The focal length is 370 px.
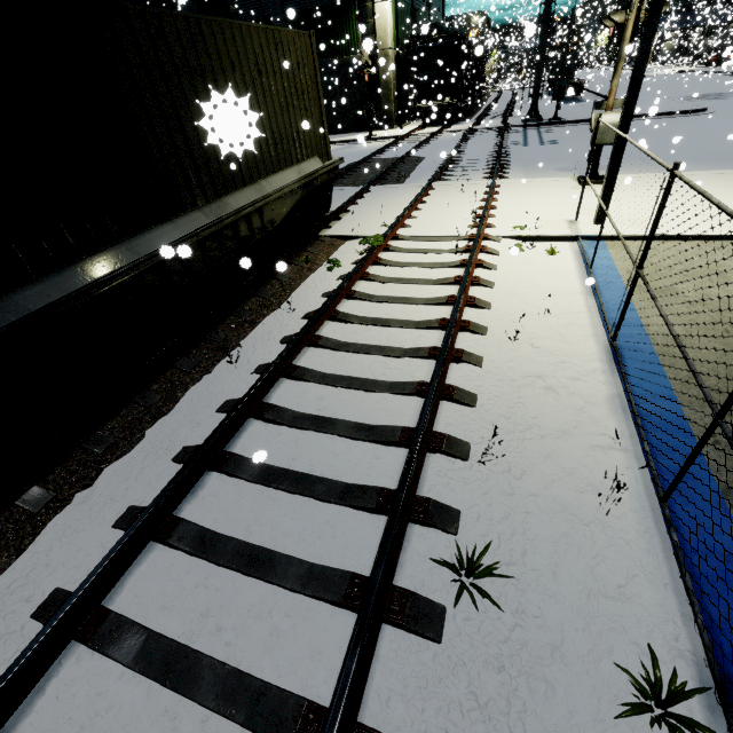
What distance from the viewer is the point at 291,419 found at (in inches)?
167

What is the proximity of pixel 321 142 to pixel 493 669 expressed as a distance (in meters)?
10.7

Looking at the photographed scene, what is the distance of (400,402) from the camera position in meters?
4.32

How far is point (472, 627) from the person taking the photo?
2535 mm

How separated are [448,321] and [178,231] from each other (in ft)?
13.9

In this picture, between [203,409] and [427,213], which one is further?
[427,213]

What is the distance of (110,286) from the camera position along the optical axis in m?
4.52

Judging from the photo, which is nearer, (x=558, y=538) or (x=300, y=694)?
(x=300, y=694)

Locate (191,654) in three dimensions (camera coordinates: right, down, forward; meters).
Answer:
(-1.20, 1.98, 2.52)

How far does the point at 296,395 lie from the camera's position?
463 centimetres

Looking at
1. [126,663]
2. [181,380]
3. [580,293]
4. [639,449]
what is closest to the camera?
[126,663]

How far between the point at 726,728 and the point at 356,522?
8.19 ft

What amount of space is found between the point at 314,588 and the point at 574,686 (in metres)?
1.78

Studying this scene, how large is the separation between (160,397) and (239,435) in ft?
5.32

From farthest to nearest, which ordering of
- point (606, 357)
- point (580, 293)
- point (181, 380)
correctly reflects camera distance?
1. point (580, 293)
2. point (181, 380)
3. point (606, 357)

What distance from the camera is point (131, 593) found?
2.91 meters

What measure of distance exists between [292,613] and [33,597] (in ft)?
7.19

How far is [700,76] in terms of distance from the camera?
43094 millimetres

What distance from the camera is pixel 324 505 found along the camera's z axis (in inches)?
132

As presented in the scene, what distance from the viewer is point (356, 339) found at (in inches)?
218

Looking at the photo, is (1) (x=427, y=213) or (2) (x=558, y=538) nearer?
(2) (x=558, y=538)

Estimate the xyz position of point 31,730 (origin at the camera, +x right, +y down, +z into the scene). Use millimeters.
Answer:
(-2116, 2296, 2314)

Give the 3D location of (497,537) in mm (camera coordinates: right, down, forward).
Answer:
(1080, 1411, 3020)
